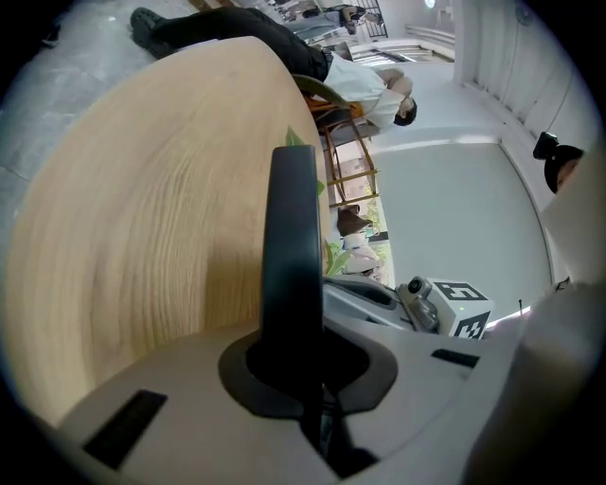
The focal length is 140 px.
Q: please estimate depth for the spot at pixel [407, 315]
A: Looks like 11.9 centimeters.
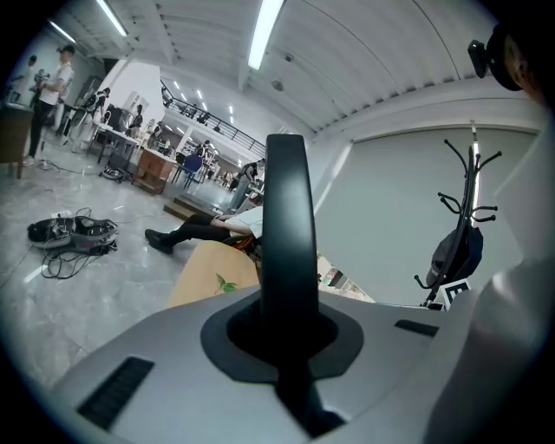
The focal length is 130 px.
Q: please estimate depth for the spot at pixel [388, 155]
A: Looks like 130.8 centimeters.
